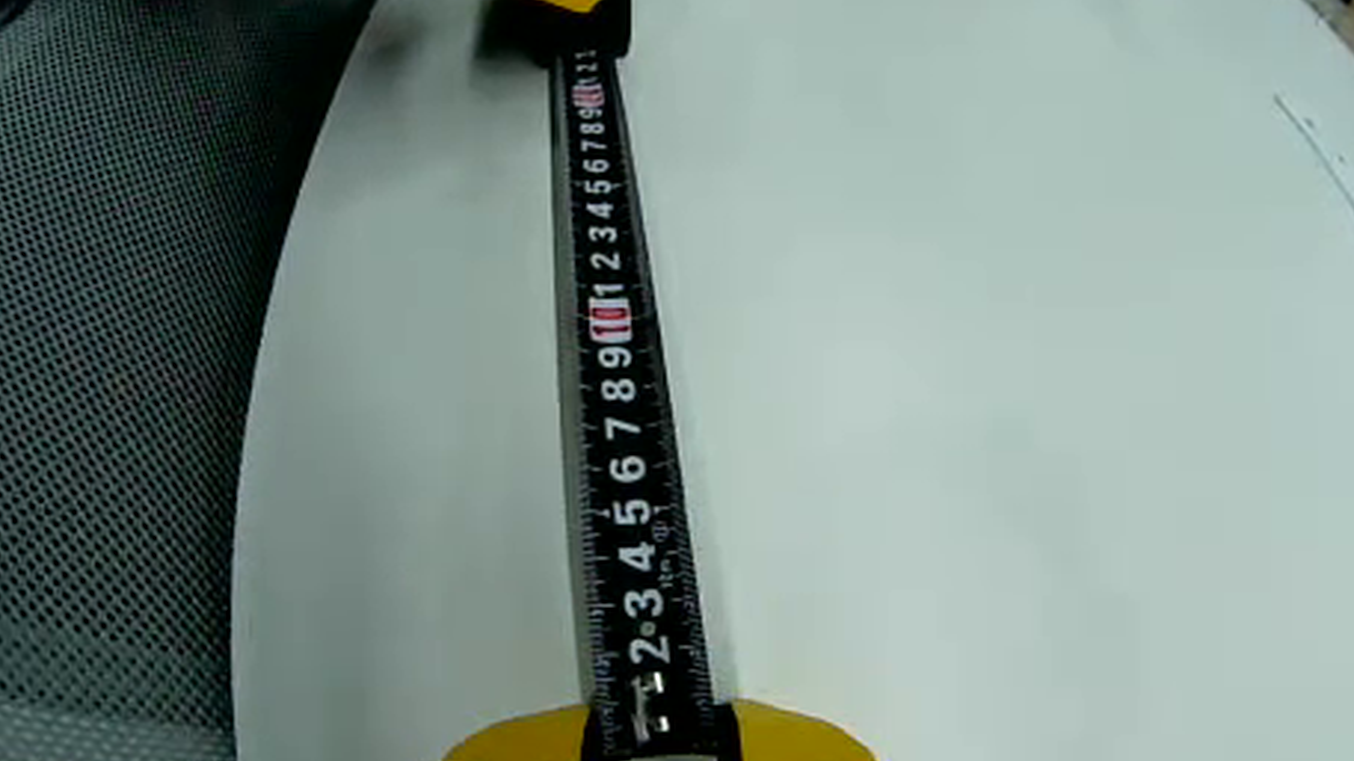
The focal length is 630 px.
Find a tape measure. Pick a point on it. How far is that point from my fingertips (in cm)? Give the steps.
Where the fingertips would meet: pixel (679, 682), depth ≈ 12.5 cm
Tape measure: pixel (650, 688), depth ≈ 10.7 cm
Forward = object depth - fingertip depth = 10.7 - 12.5 = -1.8 cm
Right of the fingertips ≈ -0.6 cm
Down from the fingertips ≈ -0.8 cm
Straight-line distance = √(forward² + right² + down²) = √((-1.8)² + (-0.6)² + (-0.8)²) = 2.1 cm
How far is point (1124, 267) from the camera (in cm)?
17.1
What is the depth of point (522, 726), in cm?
9.2
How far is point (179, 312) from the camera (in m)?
0.17
